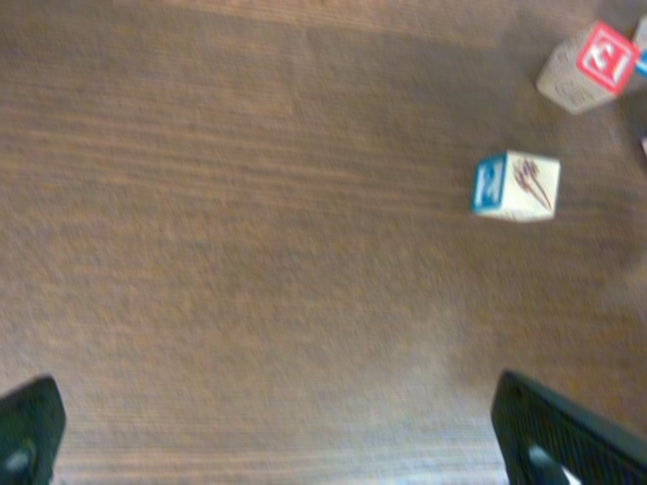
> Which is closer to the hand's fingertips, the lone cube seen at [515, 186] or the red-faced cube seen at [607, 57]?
The lone cube.
